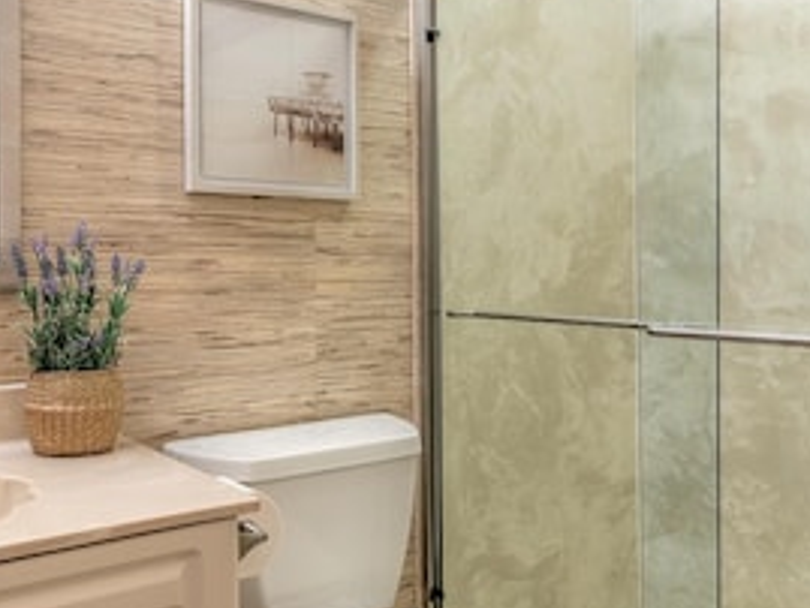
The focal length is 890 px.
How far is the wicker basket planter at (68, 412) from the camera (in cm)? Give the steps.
Opposite edges: (24, 412), (124, 412)
Real size ≈ 15.3 cm
Size in pixels = 124 - 24 = 100 px
Depth = focal length × real size / size in pixels = 890 × 15.3 / 100 = 136.2 cm
